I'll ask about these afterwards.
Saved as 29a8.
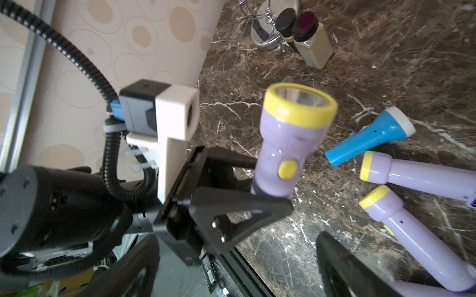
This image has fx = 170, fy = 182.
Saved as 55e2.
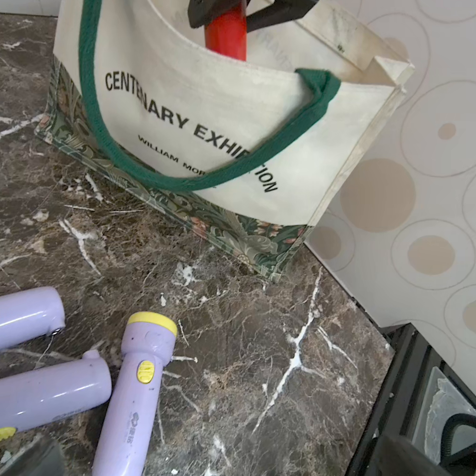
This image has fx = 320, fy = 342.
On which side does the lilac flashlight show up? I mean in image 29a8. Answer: right
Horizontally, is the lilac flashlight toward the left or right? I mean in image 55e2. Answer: left
